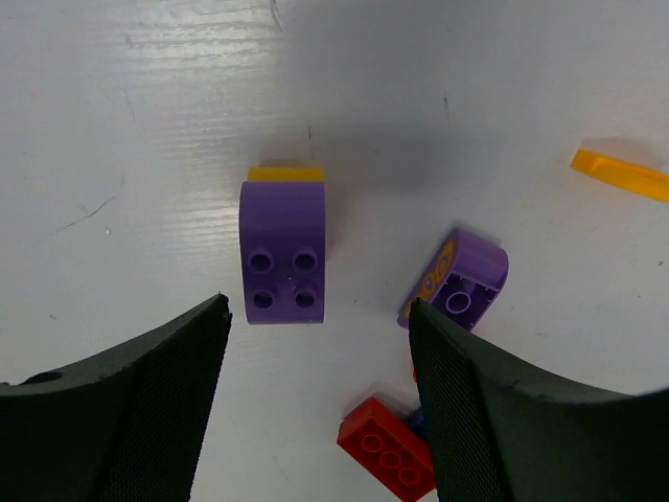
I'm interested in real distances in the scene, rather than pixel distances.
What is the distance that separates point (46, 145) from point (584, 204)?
0.870 ft

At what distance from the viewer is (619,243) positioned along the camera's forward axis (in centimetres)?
22.5

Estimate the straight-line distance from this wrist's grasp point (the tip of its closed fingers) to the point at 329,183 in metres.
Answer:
0.073

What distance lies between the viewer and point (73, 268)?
0.696 feet

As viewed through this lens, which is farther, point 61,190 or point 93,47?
point 61,190

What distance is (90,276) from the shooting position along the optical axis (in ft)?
0.705

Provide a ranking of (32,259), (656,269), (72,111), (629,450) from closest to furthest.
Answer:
1. (629,450)
2. (72,111)
3. (32,259)
4. (656,269)

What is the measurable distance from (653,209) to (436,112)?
0.134 meters

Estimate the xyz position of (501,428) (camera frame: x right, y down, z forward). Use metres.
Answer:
(0.029, 0.030, 0.069)

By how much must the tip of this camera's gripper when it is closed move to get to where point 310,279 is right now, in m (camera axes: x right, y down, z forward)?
(-0.003, -0.008, 0.008)

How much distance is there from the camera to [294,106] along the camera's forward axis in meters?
0.183

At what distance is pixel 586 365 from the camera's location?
26.5 centimetres

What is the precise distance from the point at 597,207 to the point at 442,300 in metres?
0.096

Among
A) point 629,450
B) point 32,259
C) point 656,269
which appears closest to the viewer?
point 629,450

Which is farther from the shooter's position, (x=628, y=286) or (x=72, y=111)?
(x=628, y=286)

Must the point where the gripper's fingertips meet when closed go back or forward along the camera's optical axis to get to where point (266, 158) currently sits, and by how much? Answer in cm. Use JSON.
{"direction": "forward", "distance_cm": 4.3}

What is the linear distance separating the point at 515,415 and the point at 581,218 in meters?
0.190

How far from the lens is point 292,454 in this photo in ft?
0.941

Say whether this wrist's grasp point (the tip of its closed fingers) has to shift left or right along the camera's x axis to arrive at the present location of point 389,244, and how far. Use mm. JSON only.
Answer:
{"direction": "right", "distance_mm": 36}

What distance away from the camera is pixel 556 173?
8.04 inches

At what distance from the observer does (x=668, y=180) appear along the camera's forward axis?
18.7 cm

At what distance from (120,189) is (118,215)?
0.55 inches

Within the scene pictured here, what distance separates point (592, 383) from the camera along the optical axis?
0.893ft

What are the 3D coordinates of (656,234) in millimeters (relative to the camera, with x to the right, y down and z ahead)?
(179, -10, 224)

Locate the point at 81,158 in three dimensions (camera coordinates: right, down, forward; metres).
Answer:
(-0.116, -0.044, 0.187)

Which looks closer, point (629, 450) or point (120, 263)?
point (629, 450)

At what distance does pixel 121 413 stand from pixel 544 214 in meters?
0.211
